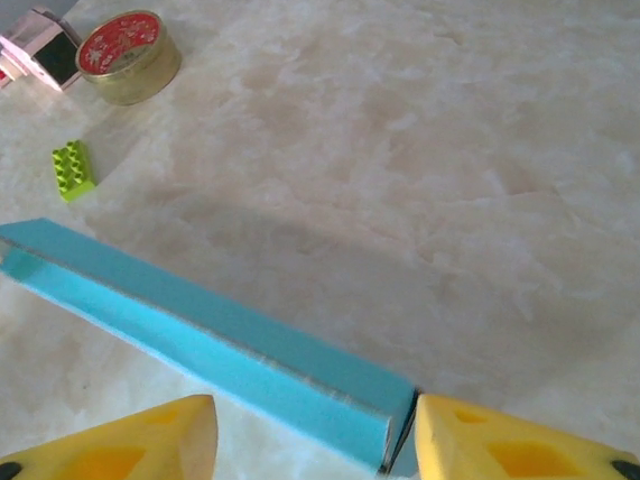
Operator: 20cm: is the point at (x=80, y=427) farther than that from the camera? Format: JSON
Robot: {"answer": true}
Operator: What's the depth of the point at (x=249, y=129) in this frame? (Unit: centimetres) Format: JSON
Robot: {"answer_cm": 39.8}
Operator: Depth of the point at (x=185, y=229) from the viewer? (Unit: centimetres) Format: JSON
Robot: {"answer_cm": 35.8}
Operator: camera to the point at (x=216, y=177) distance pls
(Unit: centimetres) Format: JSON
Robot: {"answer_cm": 37.8}
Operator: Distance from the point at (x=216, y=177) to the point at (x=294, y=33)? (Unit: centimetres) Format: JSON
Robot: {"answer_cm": 18.4}
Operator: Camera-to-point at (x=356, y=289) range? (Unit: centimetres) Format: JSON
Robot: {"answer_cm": 29.8}
